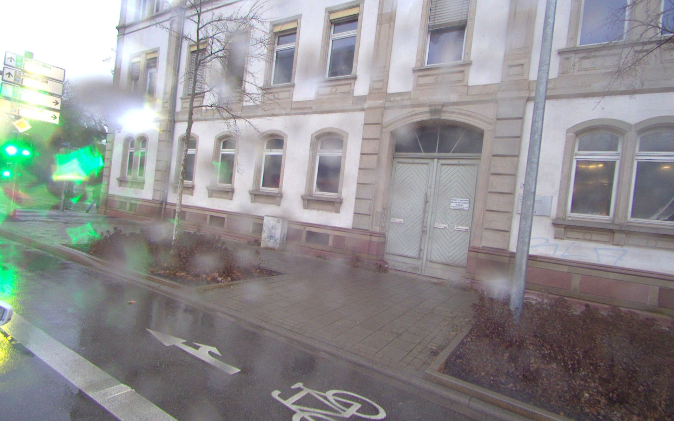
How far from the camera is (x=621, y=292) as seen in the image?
22.8 feet

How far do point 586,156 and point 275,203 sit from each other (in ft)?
28.9

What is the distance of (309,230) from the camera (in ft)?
36.4

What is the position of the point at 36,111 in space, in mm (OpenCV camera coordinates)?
(-11818, -4079, 13550)

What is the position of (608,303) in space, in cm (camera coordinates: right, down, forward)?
(550, 163, 706)

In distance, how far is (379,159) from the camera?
994cm

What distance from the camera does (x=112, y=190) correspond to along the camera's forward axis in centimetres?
1751

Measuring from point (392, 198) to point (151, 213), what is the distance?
36.6ft

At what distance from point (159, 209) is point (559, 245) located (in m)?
14.8

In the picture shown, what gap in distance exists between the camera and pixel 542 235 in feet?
25.2

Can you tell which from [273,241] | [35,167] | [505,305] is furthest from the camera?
[35,167]

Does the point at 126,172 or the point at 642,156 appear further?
the point at 126,172

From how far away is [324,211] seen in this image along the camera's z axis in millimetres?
10881

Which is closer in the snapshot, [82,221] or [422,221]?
[422,221]

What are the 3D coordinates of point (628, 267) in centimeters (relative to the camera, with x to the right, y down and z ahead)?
(583, 91, 697)

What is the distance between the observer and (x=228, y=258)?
741cm

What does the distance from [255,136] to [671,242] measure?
38.2ft

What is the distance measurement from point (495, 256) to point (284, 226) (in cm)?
633

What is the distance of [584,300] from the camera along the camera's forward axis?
286 inches

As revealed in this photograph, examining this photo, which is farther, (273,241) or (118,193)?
(118,193)

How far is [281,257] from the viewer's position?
33.5ft

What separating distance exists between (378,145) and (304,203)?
3036 millimetres

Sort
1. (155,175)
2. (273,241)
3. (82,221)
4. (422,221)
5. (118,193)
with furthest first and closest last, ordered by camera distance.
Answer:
(118,193) → (155,175) → (82,221) → (273,241) → (422,221)
